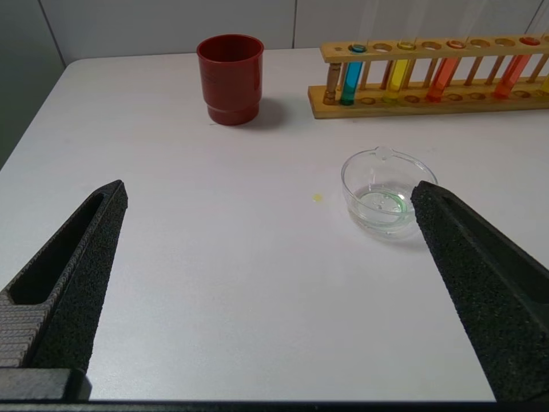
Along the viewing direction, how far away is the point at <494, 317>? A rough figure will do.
9 centimeters
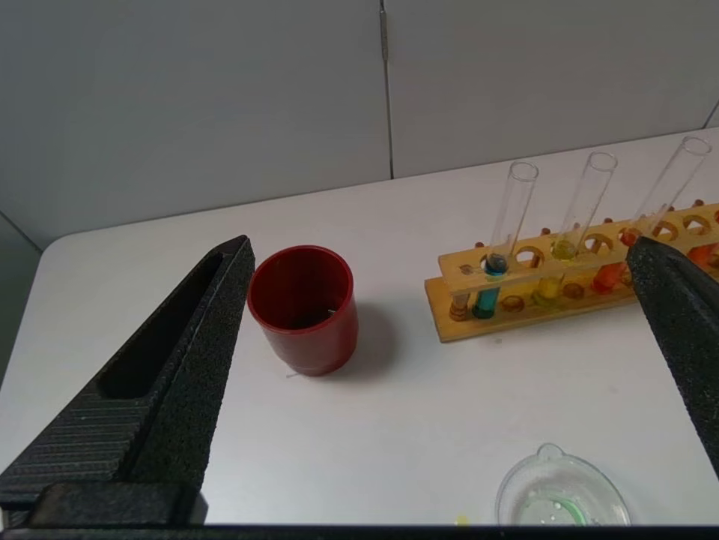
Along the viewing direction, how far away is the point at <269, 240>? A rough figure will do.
53 centimeters
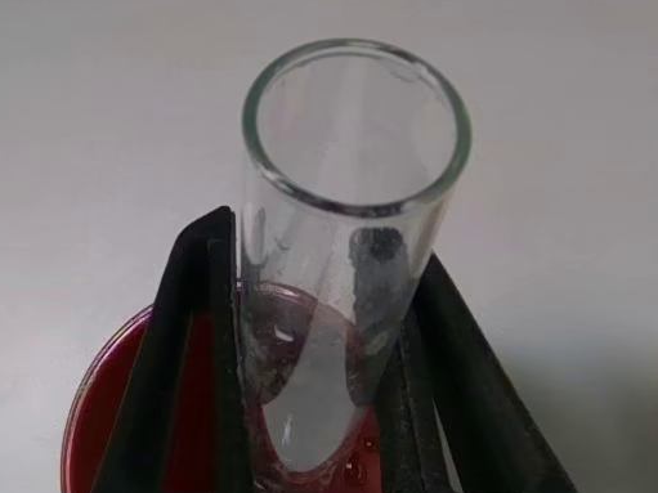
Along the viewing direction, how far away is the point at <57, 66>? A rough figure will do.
31 centimeters
